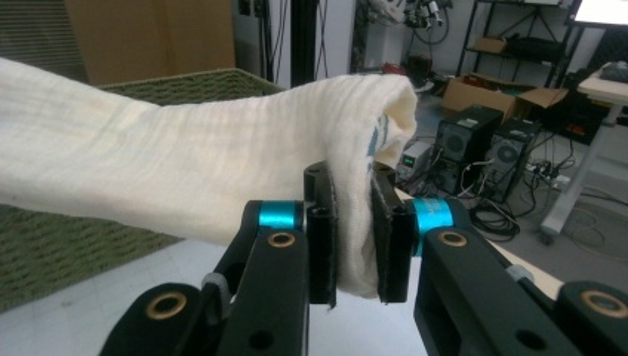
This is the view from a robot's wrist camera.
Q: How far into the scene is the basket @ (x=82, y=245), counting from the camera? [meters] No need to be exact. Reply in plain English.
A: Along the camera's viewing axis, the basket @ (x=82, y=245) is 0.3 metres out.
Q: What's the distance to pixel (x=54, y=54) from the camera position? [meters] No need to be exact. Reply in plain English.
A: Relative to the camera, pixel (x=54, y=54) sits at a depth of 2.1 metres.
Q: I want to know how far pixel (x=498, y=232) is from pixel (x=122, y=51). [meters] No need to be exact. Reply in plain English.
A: The distance from pixel (x=498, y=232) to pixel (x=122, y=51) is 2.0 metres.
